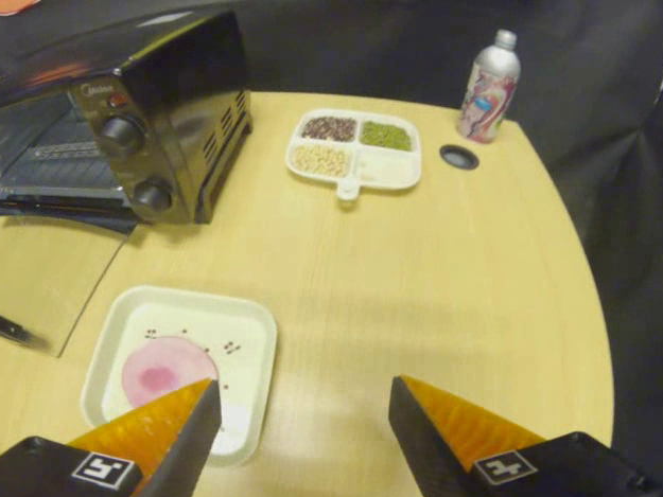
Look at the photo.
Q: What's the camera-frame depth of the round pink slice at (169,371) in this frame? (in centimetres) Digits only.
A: 23
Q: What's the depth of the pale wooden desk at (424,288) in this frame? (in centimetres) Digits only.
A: 30
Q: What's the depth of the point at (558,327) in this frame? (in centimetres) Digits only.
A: 27
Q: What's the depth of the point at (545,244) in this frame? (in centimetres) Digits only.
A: 34
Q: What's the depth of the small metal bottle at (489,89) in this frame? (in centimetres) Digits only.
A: 37
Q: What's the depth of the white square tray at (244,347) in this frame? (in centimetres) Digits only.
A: 25
